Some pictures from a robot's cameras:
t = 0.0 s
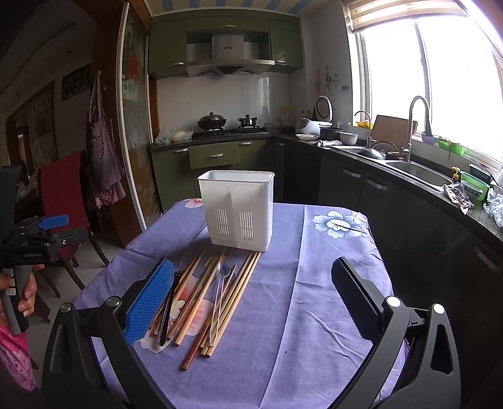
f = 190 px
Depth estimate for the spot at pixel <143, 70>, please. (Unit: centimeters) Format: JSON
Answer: {"estimate_cm": 140}
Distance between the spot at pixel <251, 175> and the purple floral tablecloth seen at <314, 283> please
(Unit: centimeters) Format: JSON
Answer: {"estimate_cm": 24}
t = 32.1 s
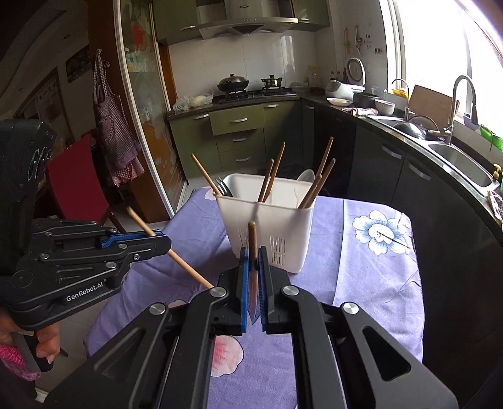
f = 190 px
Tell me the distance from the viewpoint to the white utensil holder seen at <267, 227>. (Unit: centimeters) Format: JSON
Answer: {"estimate_cm": 27}
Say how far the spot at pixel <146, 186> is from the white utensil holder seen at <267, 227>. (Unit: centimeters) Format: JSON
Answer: {"estimate_cm": 139}
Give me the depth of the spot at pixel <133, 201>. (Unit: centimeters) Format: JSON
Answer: {"estimate_cm": 197}
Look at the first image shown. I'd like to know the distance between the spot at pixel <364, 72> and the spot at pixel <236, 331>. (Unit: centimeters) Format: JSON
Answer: {"estimate_cm": 204}
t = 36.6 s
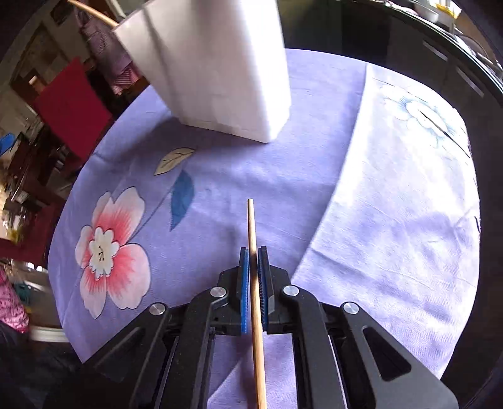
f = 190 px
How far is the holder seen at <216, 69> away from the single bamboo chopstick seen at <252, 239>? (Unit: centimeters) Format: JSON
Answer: {"estimate_cm": 13}
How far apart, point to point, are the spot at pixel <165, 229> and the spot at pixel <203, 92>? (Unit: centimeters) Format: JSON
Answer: {"estimate_cm": 13}
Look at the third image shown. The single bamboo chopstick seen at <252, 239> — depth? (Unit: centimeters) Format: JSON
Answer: {"estimate_cm": 13}
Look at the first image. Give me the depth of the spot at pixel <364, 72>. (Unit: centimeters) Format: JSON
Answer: {"estimate_cm": 123}
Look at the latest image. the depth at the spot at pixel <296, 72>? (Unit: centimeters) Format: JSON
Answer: {"estimate_cm": 23}
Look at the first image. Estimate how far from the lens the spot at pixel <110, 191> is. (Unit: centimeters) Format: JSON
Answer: {"estimate_cm": 123}
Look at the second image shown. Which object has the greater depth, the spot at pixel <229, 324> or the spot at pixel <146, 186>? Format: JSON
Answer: {"estimate": "spot at pixel <146, 186>"}
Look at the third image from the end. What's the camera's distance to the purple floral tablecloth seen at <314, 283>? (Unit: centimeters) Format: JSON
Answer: {"estimate_cm": 31}
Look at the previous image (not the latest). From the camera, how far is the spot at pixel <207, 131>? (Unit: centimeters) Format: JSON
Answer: {"estimate_cm": 169}
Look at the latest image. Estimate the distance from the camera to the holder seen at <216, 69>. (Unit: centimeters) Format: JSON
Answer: {"estimate_cm": 12}
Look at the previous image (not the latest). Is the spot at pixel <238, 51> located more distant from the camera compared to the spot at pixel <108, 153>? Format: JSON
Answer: {"estimate": true}
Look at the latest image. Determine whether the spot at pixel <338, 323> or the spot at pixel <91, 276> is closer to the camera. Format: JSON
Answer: {"estimate": "spot at pixel <338, 323>"}
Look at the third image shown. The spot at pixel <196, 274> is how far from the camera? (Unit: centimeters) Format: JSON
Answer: {"estimate_cm": 15}
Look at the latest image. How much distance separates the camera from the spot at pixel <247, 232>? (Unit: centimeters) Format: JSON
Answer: {"estimate_cm": 16}
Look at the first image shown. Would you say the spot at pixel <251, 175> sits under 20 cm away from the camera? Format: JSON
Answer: {"estimate": false}
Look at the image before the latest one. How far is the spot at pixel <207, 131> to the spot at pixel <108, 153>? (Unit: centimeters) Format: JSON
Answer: {"estimate_cm": 93}
